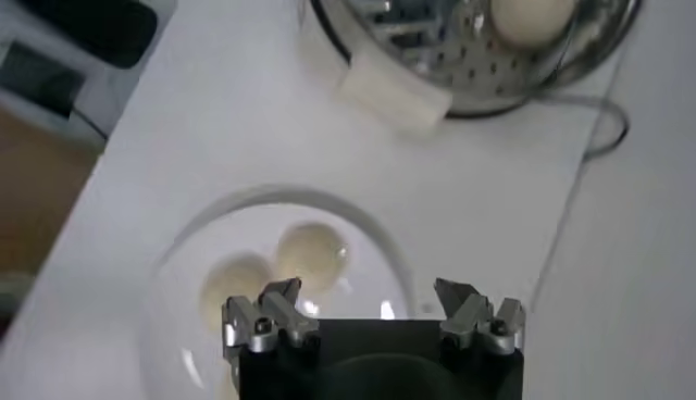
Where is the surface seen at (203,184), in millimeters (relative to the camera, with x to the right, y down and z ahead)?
(-171, -20, 411)

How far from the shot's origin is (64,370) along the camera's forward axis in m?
0.38

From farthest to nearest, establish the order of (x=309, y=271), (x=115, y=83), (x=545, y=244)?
1. (x=115, y=83)
2. (x=545, y=244)
3. (x=309, y=271)

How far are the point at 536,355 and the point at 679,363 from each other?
0.748 ft

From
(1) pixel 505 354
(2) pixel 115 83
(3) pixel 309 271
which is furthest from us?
(2) pixel 115 83

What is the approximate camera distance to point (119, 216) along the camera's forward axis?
39.3cm

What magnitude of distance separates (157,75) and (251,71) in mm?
107

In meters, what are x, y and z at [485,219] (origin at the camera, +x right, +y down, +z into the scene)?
(0.177, 0.023, 0.471)

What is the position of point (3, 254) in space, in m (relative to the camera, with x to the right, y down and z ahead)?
(-0.863, 0.132, 0.877)

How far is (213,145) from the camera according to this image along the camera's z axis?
41.4cm

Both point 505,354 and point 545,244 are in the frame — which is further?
point 545,244

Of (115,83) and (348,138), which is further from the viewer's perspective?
(115,83)

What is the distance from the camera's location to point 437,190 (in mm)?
460

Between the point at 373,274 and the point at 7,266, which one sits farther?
the point at 7,266

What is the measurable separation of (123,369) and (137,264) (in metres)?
0.11

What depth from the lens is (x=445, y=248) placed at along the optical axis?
460mm

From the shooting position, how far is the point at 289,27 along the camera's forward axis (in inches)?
17.11

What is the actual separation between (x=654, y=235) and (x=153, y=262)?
67.1 cm

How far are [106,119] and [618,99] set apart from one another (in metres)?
1.03

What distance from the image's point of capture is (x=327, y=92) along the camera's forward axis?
43.9 cm

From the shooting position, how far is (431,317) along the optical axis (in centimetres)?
45.2

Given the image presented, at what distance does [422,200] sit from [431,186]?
0.02 meters

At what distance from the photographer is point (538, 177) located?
48.6cm
